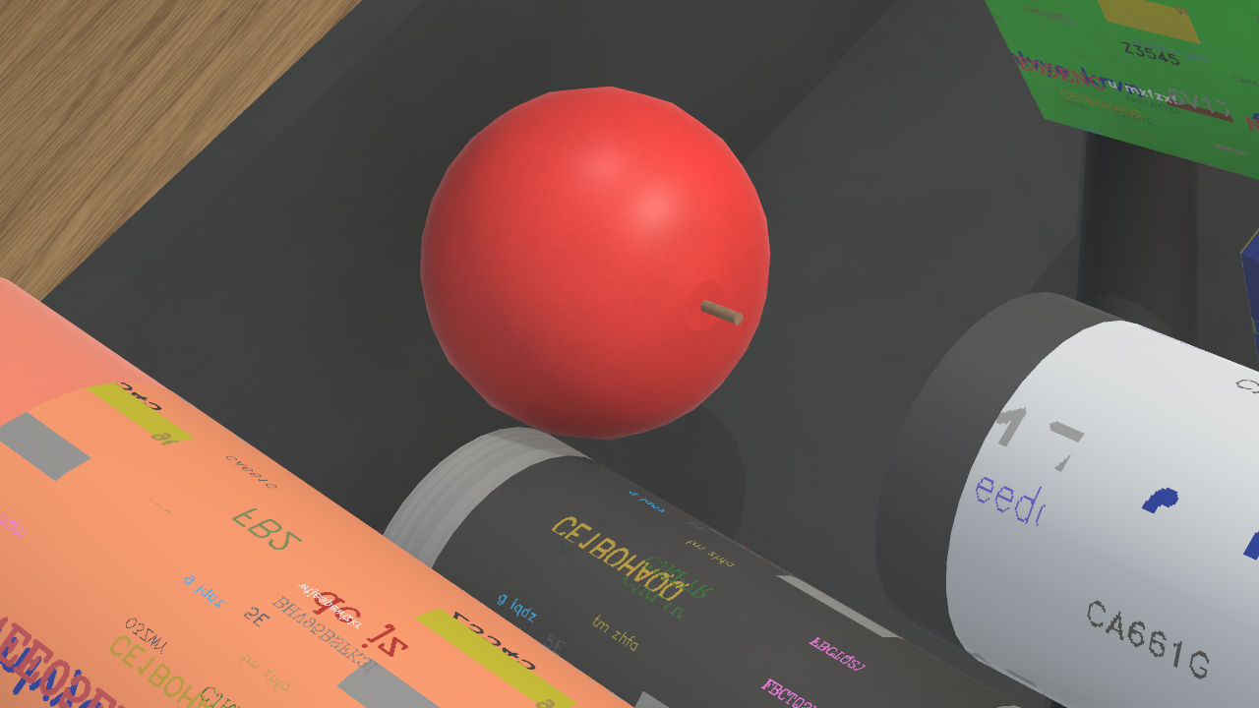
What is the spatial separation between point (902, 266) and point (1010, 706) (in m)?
0.17

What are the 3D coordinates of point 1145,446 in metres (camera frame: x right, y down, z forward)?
(0.078, 0.014, 0.365)

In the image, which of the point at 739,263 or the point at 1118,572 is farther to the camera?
the point at 739,263

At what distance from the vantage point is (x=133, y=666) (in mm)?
338

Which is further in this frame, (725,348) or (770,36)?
(770,36)

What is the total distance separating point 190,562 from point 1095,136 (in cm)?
25.8

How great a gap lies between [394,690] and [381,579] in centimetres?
2.5

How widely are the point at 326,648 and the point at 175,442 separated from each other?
0.168 ft

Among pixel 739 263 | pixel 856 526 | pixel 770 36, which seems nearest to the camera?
pixel 739 263

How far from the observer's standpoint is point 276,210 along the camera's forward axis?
0.51 m

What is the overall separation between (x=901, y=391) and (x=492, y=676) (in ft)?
0.79

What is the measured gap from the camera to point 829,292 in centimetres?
58.8

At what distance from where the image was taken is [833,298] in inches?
23.08

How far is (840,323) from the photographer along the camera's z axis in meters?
0.58

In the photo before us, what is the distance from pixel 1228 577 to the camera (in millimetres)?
349

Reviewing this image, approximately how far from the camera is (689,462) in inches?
22.30

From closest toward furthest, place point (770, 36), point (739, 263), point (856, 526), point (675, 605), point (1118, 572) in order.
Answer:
1. point (1118, 572)
2. point (675, 605)
3. point (739, 263)
4. point (856, 526)
5. point (770, 36)

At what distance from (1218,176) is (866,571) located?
5.30 inches

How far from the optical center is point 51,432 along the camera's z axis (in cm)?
36.6

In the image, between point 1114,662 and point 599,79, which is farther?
point 599,79

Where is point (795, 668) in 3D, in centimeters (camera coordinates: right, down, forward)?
(3.1, 5.8, 44.6)

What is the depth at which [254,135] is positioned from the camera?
50.0 centimetres

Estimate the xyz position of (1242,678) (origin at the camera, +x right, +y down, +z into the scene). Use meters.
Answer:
(0.088, 0.047, 0.347)
